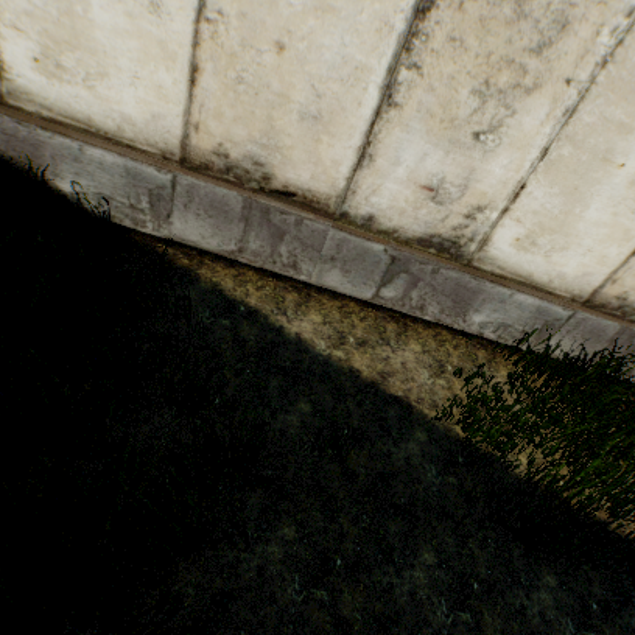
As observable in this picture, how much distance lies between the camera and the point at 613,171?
367cm

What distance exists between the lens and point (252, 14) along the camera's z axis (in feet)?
10.8

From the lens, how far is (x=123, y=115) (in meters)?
3.81

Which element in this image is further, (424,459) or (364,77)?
(424,459)

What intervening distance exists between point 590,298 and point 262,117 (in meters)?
3.24

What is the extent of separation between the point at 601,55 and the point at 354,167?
1.74 meters

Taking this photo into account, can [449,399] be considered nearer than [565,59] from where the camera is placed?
No

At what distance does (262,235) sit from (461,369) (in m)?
2.16

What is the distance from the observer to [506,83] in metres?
3.36

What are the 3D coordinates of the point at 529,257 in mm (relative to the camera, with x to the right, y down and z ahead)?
(1843, -506, 4237)

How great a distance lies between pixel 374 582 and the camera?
3.02 meters

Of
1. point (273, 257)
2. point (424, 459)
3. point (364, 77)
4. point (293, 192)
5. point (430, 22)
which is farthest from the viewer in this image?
point (273, 257)

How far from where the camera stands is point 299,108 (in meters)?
3.63

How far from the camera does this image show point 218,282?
14.8 feet

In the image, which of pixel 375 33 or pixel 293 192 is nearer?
pixel 375 33

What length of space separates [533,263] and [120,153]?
11.2 feet

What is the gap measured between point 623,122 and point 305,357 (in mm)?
2880

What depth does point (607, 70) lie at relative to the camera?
10.6 feet

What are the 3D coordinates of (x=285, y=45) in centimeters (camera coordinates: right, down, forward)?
(-18, -170, 338)

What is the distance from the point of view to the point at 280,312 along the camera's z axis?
4.49 meters

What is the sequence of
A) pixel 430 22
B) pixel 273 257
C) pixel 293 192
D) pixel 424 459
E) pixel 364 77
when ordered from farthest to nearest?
pixel 273 257
pixel 293 192
pixel 424 459
pixel 364 77
pixel 430 22

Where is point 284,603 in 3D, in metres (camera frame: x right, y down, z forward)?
(-0.19, 1.69, 2.80)

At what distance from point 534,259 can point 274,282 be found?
2.33m
